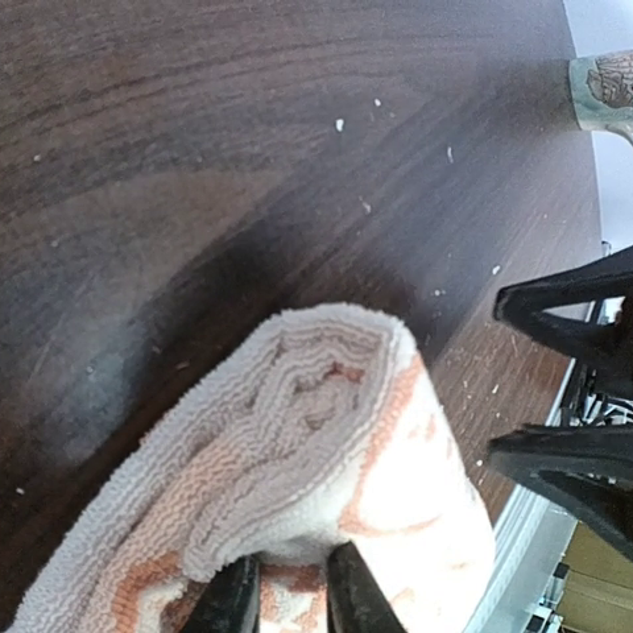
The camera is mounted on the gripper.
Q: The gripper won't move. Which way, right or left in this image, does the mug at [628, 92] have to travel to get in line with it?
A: Left
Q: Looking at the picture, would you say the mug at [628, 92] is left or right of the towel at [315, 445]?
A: Right
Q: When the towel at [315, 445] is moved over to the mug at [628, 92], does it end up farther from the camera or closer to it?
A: Farther
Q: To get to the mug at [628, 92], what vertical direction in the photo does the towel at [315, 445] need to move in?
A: Up
